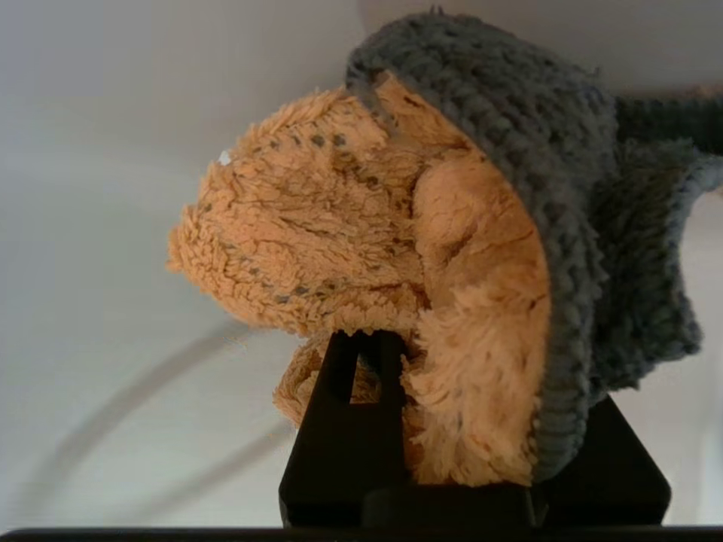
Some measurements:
Query: Find the distance between the surface at 162,471 and the surface at 682,59. (Unit: cm)
Result: About 19.7 cm, straight-line.
Query: How much larger is the depth of the surface at 119,468 than that of the surface at 682,59, in cm?
Result: 3.2 cm more distance.
Query: Give the depth of the surface at 133,86 relative to the camera. (Unit: cm)
Result: 12.7 cm or so.
Query: In this picture, how far from the camera is the surface at 67,263, in cm?
Result: The surface at 67,263 sits about 14.1 cm away.
Query: Please determine how far apart the surface at 67,263 and the surface at 119,468 are. (Unit: cm)
Result: That's roughly 6.7 cm.
Query: Estimate how far from the lens the surface at 162,471 is. (Unit: cm)
Result: The camera is 16.1 cm from the surface at 162,471.
